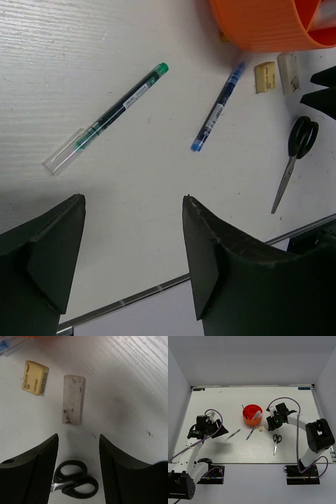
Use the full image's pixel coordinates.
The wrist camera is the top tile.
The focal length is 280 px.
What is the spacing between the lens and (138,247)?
0.299m

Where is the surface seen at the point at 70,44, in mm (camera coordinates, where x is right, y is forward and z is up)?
(-74, 205, 94)

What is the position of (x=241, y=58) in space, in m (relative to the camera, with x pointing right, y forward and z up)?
(0.083, 0.322, 0.125)

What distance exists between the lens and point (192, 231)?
116mm

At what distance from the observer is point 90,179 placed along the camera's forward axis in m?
0.244

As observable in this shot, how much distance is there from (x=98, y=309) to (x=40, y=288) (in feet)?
0.777

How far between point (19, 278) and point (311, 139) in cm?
47.0

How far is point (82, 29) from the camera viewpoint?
20.7 centimetres

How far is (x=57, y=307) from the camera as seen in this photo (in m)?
0.099

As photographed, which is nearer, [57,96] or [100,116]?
[57,96]

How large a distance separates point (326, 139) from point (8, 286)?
0.547 m

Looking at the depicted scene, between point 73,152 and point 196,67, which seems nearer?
point 73,152

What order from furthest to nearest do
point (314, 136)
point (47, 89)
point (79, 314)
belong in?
point (314, 136), point (79, 314), point (47, 89)

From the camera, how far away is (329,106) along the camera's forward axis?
36.0cm

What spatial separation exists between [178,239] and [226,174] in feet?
0.338

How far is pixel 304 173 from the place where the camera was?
0.487 m

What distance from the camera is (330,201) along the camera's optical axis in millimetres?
588
